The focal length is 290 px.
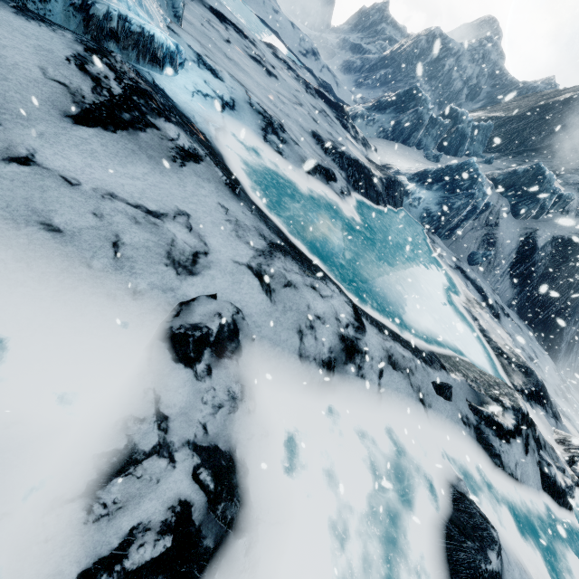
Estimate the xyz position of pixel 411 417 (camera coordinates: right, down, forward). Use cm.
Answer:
(247, 260, 589)

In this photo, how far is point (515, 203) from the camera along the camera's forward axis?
29.0 meters

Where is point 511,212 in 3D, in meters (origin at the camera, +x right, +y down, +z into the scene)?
(22.12, -7.70, 28.83)

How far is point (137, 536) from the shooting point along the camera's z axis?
6.89 feet

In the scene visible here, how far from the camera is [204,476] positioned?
2586 millimetres

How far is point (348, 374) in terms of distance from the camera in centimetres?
516

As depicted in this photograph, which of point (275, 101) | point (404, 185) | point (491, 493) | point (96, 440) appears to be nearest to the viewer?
point (96, 440)

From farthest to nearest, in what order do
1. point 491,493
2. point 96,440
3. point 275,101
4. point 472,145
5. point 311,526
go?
point 472,145
point 275,101
point 491,493
point 311,526
point 96,440

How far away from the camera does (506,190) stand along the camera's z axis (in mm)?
29203

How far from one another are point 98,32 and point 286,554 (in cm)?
939

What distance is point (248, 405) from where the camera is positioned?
11.7ft

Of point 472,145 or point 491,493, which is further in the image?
point 472,145

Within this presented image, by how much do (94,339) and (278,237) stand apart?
3.85 metres

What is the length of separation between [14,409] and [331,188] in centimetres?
1155

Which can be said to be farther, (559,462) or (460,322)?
(460,322)

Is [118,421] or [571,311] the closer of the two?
[118,421]

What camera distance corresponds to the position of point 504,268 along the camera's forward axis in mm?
26641

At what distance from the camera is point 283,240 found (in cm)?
620

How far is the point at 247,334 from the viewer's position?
4137 mm

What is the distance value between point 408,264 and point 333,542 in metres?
12.9

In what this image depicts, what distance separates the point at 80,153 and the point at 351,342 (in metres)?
5.07

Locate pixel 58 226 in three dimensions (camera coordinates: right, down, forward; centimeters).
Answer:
(-255, -69, 320)

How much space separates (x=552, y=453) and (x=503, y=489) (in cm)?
495
